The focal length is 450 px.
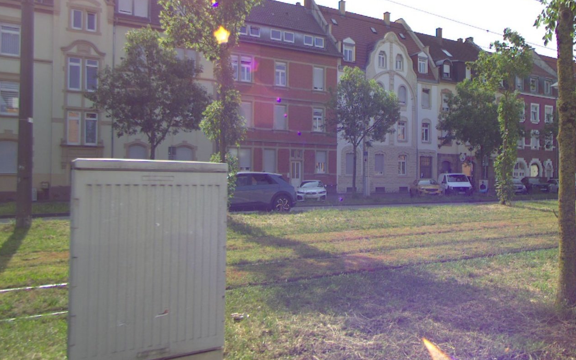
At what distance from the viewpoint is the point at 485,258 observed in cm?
757

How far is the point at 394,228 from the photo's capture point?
12.0 metres

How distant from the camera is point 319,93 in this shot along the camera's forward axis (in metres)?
39.4

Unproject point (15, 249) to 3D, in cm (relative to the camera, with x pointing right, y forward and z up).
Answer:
(-520, 914, -127)

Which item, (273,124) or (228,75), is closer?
(228,75)

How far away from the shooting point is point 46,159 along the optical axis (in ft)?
99.8

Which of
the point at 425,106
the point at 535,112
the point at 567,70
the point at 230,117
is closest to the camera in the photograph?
the point at 567,70

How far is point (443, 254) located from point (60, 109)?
29057mm

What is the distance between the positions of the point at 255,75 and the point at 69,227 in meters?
26.6

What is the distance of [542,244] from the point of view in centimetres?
901

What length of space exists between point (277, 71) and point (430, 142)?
17.8m

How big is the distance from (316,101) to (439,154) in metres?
15.2

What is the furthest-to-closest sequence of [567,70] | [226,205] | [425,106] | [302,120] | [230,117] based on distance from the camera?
1. [425,106]
2. [302,120]
3. [230,117]
4. [567,70]
5. [226,205]

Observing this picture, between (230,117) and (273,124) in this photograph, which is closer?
(230,117)

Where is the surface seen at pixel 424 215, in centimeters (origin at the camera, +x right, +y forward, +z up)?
(463, 1505, -114)

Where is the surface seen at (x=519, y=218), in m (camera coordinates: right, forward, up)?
(7.58, 14.27, -1.21)

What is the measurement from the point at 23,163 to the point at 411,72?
3821 cm

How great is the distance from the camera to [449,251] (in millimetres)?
8545

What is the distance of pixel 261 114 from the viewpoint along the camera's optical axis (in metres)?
36.9

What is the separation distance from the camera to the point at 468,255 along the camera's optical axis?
797cm

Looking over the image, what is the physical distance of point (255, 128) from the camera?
3660cm

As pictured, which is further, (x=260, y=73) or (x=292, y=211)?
(x=260, y=73)

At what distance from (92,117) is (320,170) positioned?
1814cm
